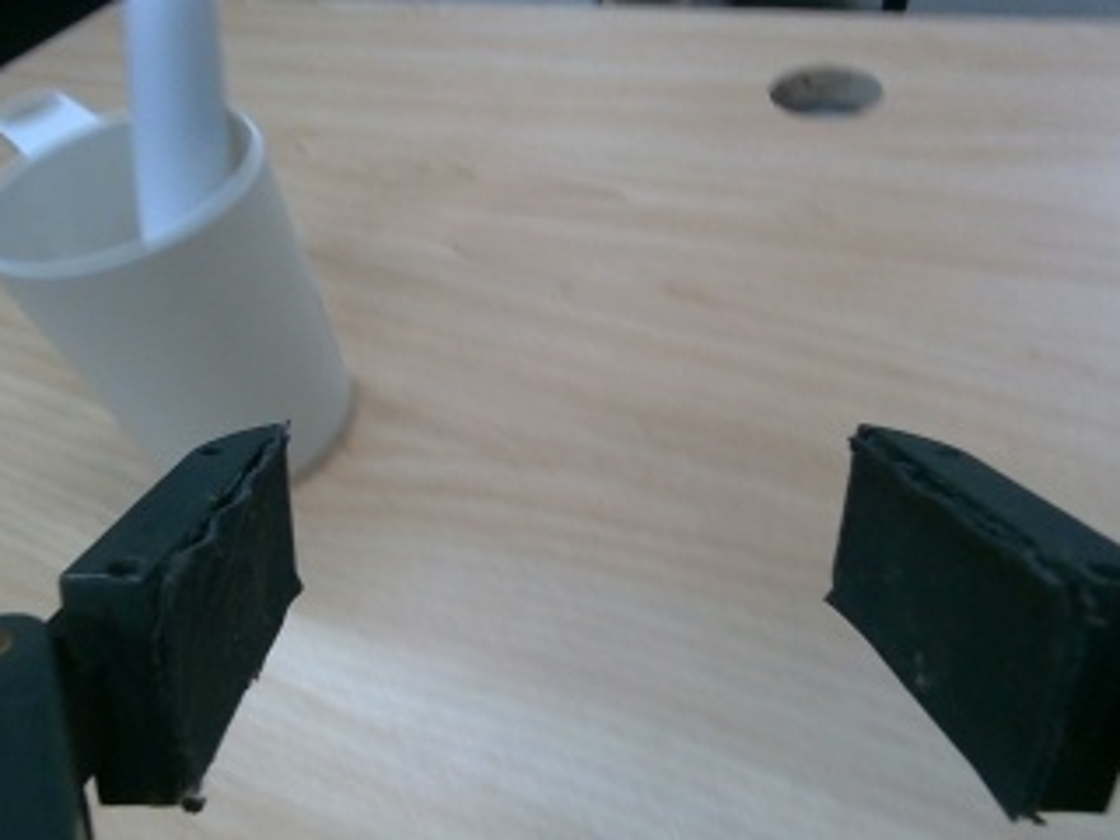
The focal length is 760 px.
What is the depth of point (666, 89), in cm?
37.6
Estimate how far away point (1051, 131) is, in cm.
30.7
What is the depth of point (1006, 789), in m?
0.071
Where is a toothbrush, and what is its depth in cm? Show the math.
Pixel: (176, 106)
Edges: (130, 121), (228, 115)
Size in the image = √((228 − 130)² + (121 − 115)²) = 98 px
Real size ≈ 2.5 cm
Distance from the camera = focal length × real size ÷ size in the image = 760 × 2.5 ÷ 98 = 19.4 cm
